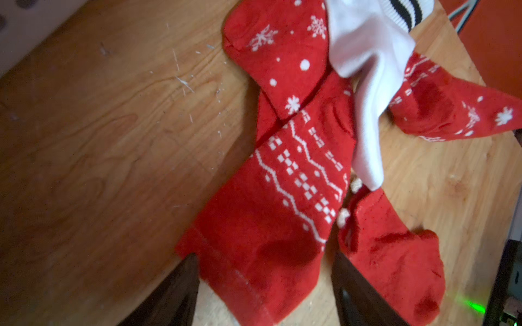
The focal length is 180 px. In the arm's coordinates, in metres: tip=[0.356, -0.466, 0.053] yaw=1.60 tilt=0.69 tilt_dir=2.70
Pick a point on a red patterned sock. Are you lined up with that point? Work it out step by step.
Red patterned sock: at (256, 237)
Spot straight below the gripper: (257, 254)
Error right in the picture ~ -0.001 m
Error up in the picture ~ 0.009 m
Picture right, in the arm's axes = (cos(yaw), sin(yaw)) = (cos(1.60), sin(1.60)) = (-0.029, 1.000)
Picture up, in the arm's axes = (-sin(yaw), cos(yaw)) = (-1.000, -0.029)
Move = error right * picture right + error up * picture up = -0.001 * (-0.029, 1.000) + 0.009 * (-1.000, -0.029) = (-0.009, -0.001) m
Goal = tip + move = (0.356, -0.466) + (-0.009, -0.001) = (0.347, -0.467) m
Length of the move = sqrt((-0.009)**2 + (-0.001)**2) = 0.009 m
Lined up (within 0.02 m)? 0.009 < 0.02, so yes
